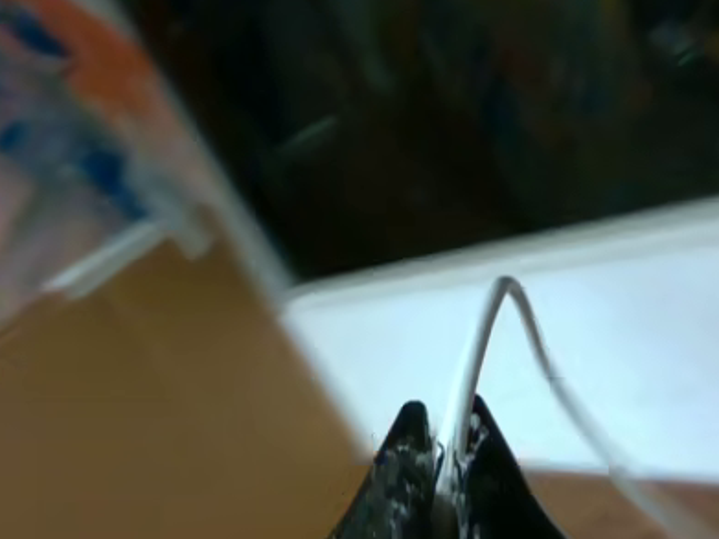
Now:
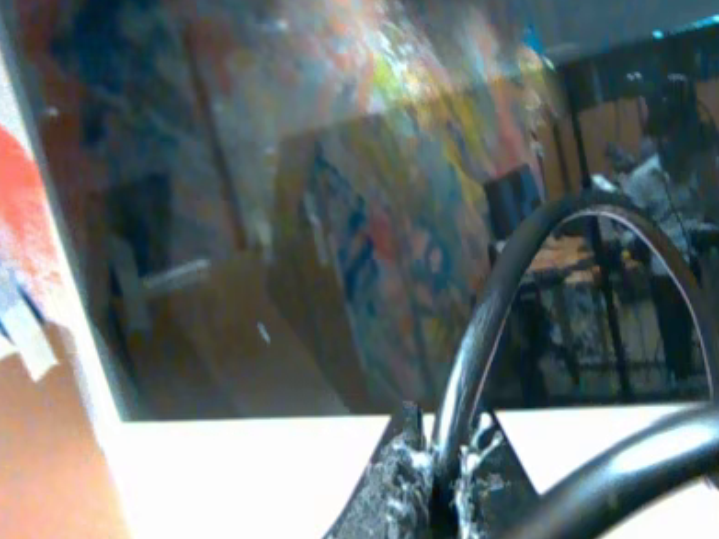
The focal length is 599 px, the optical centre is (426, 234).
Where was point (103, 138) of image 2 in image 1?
[193, 7]
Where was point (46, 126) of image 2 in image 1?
[136, 5]
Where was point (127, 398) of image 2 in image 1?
[290, 262]
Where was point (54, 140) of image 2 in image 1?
[149, 19]
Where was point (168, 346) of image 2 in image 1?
[311, 210]
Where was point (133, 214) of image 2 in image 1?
[245, 82]
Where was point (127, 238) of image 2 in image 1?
[246, 108]
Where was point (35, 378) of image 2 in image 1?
[192, 257]
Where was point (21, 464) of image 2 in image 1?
[205, 337]
